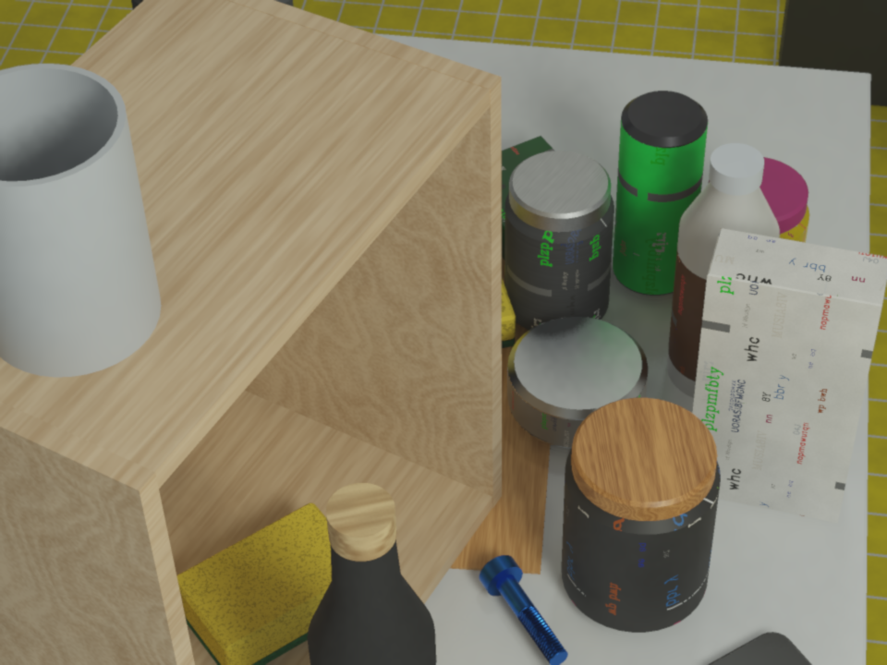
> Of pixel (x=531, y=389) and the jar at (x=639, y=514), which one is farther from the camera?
pixel (x=531, y=389)
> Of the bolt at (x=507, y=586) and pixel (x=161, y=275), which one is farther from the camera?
the bolt at (x=507, y=586)
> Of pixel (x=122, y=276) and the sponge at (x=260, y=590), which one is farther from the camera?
the sponge at (x=260, y=590)
